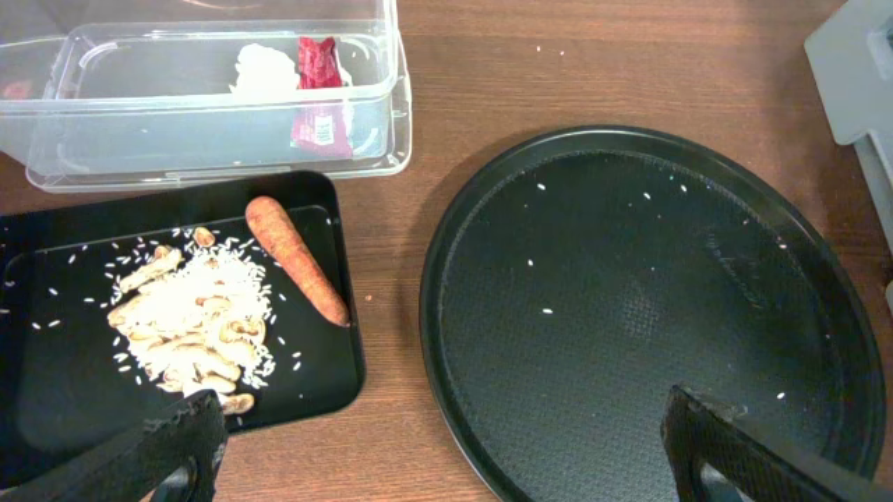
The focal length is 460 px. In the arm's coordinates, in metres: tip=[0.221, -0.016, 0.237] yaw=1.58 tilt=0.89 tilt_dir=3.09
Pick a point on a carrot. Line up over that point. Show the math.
Carrot: pixel (268, 218)
Spot straight below the gripper: (419, 447)
Gap right in the picture ~ -0.122 m
Gap up in the picture ~ 0.159 m
Picture right, in the arm's axes = (cos(yaw), sin(yaw)) = (cos(1.58), sin(1.58)) = (-0.009, 1.000)
Picture up, in the arm's axes = (-sin(yaw), cos(yaw)) = (-1.000, -0.009)
Move = gap right * picture right + gap up * picture up = -0.122 * (-0.009, 1.000) + 0.159 * (-1.000, -0.009) = (-0.158, -0.123) m
Goal = tip + move = (0.221, -0.016) + (-0.158, -0.123) = (0.063, -0.139) m
Length of the move = sqrt((-0.158)**2 + (-0.123)**2) = 0.200 m
Already lined up (within 0.02 m)? 0.200 >= 0.02, so no
